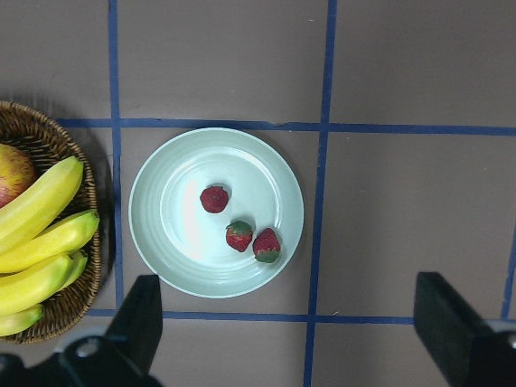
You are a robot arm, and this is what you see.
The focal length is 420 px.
Measured along the approach axis, the fingertips are short of the plate at (178, 238) by 12.7 inches.
Measured along the approach axis, the fingertips are short of the strawberry at (266, 244) by 11.8 inches.
Taken left-right from the claw, the strawberry at (266, 244) is located 0.3 inches left.
